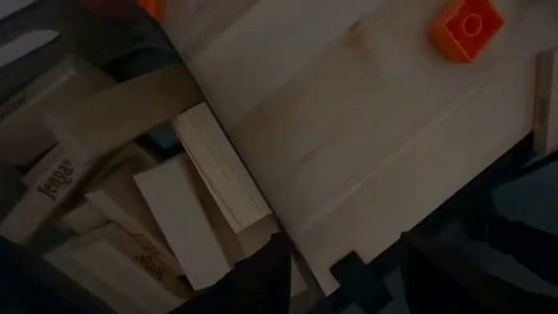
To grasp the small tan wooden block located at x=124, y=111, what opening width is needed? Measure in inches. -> Roughly 0.9 in.
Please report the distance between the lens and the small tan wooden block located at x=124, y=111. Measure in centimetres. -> Roughly 15.6 cm.
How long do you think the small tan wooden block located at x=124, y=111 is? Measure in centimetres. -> Roughly 7.0 cm.
